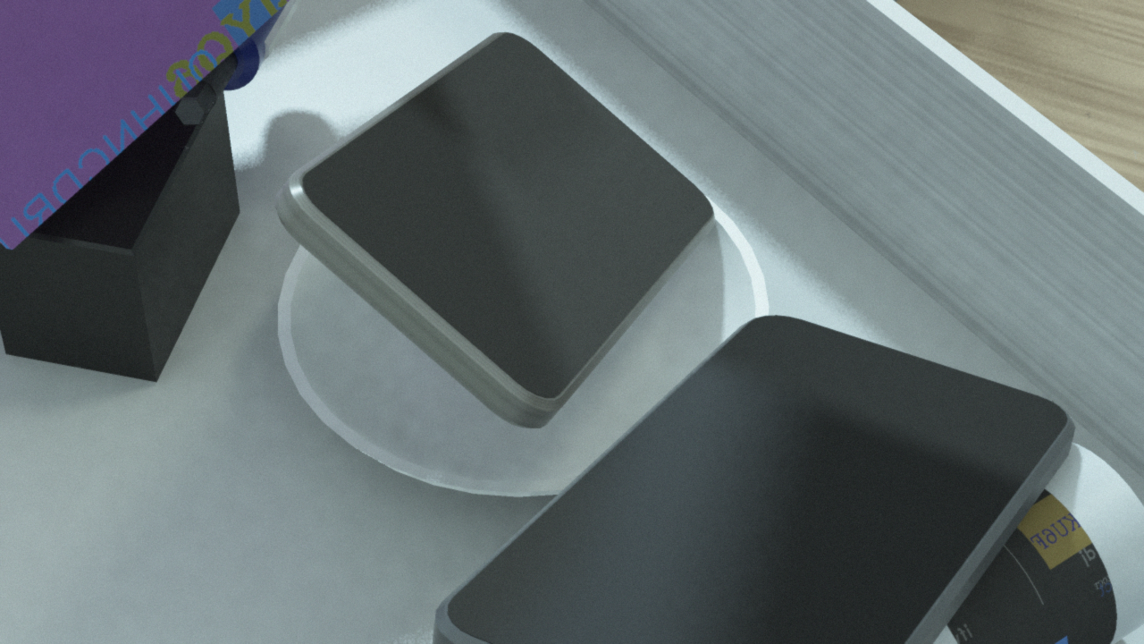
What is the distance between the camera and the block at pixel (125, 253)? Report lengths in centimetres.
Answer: 60.3
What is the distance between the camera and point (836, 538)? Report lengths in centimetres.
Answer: 50.2
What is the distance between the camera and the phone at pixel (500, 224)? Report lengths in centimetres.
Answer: 55.7
